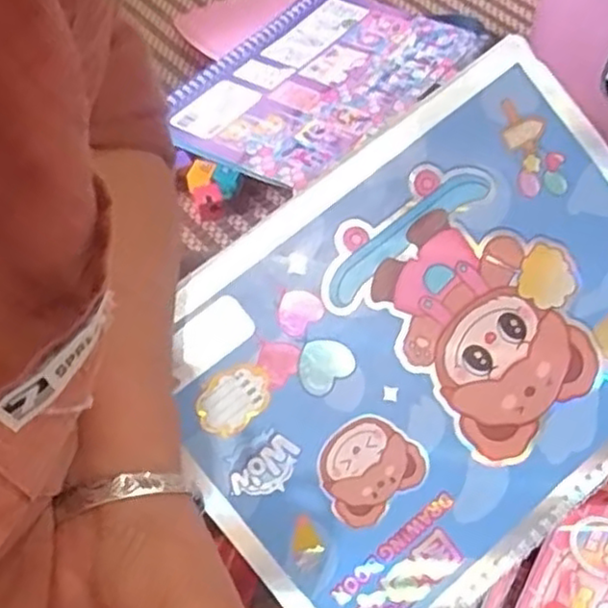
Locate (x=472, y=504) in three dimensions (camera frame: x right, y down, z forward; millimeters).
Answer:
(83, 100, 344)

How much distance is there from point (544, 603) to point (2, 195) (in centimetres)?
36.2

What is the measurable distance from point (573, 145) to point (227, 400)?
9.09 inches

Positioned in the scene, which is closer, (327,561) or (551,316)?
(327,561)

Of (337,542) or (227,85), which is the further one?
(227,85)

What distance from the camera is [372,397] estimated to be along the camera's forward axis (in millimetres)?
352

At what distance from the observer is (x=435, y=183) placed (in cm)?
38.5

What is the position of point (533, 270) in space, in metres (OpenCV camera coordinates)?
(0.120, -0.016, 0.382)

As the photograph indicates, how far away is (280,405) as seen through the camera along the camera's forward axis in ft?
1.126

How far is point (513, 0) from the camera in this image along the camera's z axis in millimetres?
780

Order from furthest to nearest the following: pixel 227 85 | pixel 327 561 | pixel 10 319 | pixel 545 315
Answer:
pixel 227 85 → pixel 545 315 → pixel 327 561 → pixel 10 319

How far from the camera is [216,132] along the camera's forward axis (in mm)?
551

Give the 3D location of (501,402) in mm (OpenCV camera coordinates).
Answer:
(101, 52, 363)

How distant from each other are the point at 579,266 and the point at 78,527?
0.950 ft

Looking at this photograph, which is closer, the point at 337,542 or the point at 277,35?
the point at 337,542

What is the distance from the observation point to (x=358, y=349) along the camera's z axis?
35.5 centimetres

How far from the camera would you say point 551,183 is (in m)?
0.396

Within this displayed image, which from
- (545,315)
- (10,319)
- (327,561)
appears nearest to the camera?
(10,319)

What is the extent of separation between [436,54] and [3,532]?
0.519 m

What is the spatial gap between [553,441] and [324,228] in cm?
15.9

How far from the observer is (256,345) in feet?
1.137

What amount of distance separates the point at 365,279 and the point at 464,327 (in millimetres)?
56

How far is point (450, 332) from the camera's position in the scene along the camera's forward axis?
365 mm
